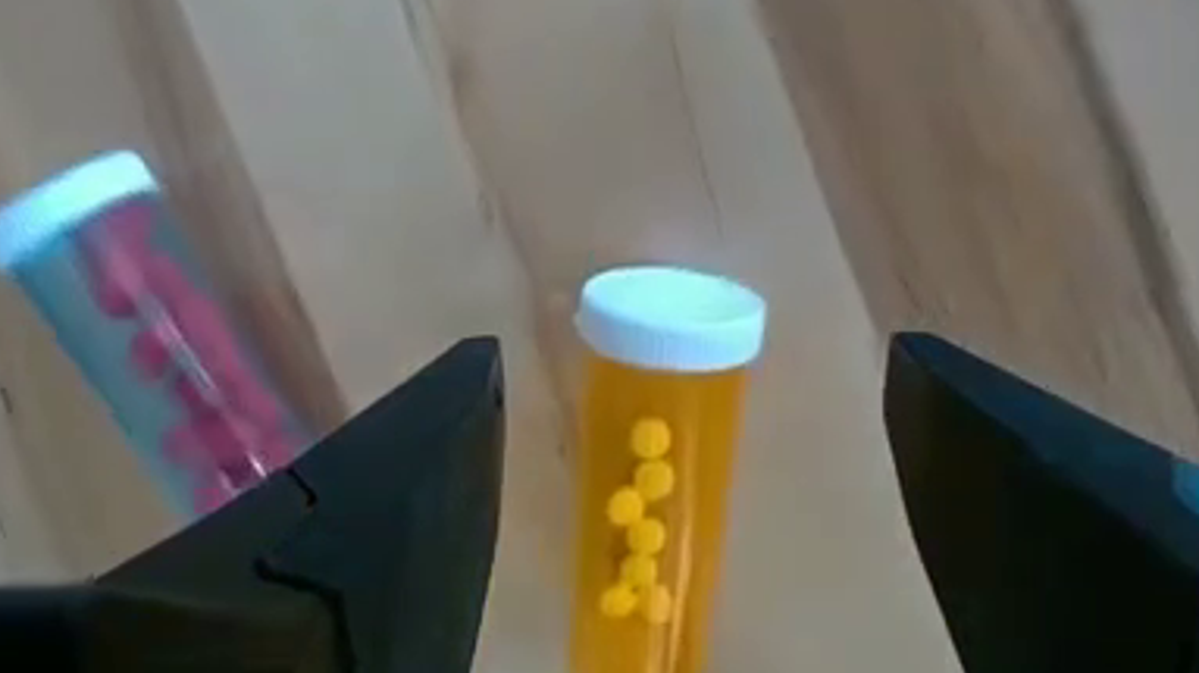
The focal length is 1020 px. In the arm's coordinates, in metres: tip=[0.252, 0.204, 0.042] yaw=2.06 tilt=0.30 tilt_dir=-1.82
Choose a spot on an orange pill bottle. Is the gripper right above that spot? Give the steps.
Orange pill bottle: pixel (655, 480)
Spot straight below the gripper: (752, 278)
Error right in the picture ≈ -0.011 m
Error up in the picture ≈ -0.028 m
Picture right, in the arm's axes = (cos(yaw), sin(yaw)) = (cos(2.06), sin(2.06)) = (-0.470, 0.883)
Picture up, in the arm's axes = (-sin(yaw), cos(yaw)) = (-0.883, -0.470)
Move = error right × picture right + error up × picture up = -0.011 × (-0.470, 0.883) + (-0.028) × (-0.883, -0.470) = (0.030, 0.003) m
Target = tip + move = (0.252, 0.204) + (0.030, 0.003) = (0.282, 0.207) m
Distance to move = √(0.030² + 0.003²) = 0.030 m
Lined up (within 0.02 m)? 0.030 ≥ 0.02, so no
